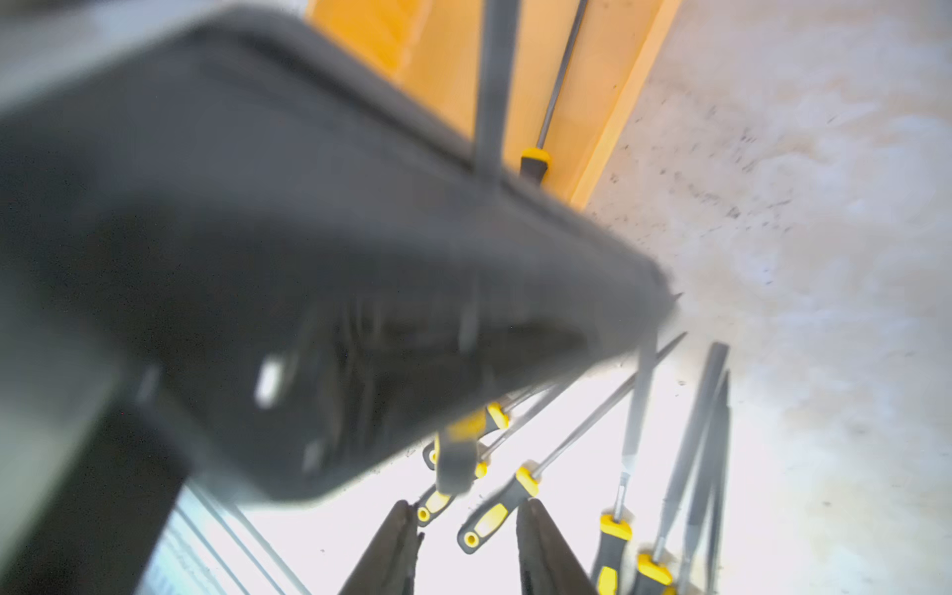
How far ahead along the tool axis is the handle at 494,511 from the TCP? Answer in a sentence.
Answer:
The approach depth from the fingertips to the handle at 494,511 is about 7.2 centimeters.
Does reaching the handle at 494,511 mean moving the hand left or right? Answer in a sentence.
Answer:
To center on the handle at 494,511, the arm must translate right.
What's the gripper-frame vertical offset between the gripper's line and the handle at 494,511? Answer in a sentence.
Answer:
Seen from the wrist camera, the handle at 494,511 sits off the gripper axis vertically, at 11.1 centimeters down.
